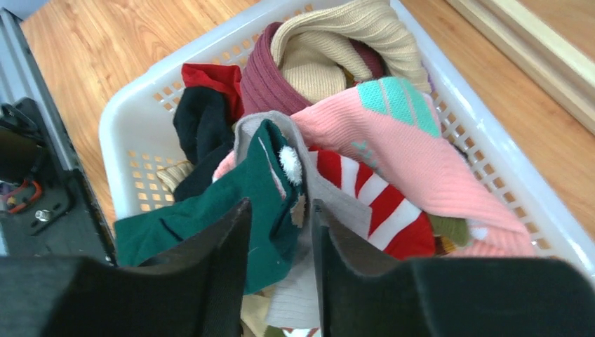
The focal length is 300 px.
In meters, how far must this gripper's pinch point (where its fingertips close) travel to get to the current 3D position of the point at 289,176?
0.020

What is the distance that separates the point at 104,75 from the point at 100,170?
140mm

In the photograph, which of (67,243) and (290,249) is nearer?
(290,249)

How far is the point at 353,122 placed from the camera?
190mm

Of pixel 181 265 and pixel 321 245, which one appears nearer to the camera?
pixel 181 265

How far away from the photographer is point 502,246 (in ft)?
0.609

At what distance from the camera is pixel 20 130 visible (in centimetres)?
39.5

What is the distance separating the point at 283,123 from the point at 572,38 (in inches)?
12.29

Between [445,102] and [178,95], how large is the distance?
223mm

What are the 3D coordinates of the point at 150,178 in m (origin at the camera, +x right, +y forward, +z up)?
(-0.127, 0.265, -0.010)

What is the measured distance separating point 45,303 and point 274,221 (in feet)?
0.463

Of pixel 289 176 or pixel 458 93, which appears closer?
pixel 289 176

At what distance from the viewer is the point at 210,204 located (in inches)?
7.76

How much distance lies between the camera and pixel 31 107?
425mm

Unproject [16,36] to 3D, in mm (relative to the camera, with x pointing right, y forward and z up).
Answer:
(-452, 487, 211)

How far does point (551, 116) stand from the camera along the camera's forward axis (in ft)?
0.902

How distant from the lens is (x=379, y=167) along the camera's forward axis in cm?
20.7

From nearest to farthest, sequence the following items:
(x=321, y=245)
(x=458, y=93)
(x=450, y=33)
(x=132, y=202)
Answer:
(x=321, y=245) < (x=458, y=93) < (x=132, y=202) < (x=450, y=33)

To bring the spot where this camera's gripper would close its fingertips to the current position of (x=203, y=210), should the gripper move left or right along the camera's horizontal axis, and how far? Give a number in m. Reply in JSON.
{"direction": "left", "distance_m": 0.053}

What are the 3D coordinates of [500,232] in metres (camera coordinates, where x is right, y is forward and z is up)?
(0.125, 0.181, -0.040)

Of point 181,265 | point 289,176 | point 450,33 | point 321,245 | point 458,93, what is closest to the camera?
point 181,265

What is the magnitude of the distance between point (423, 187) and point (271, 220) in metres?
0.093

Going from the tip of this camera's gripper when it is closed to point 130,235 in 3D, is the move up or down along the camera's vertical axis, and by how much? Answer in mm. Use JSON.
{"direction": "down", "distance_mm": 30}

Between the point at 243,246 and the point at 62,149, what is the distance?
0.404 metres

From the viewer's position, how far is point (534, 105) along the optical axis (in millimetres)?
281

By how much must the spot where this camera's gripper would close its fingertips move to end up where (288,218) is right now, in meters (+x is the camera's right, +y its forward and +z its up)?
(0.002, 0.022, -0.010)

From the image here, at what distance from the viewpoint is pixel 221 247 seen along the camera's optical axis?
88mm
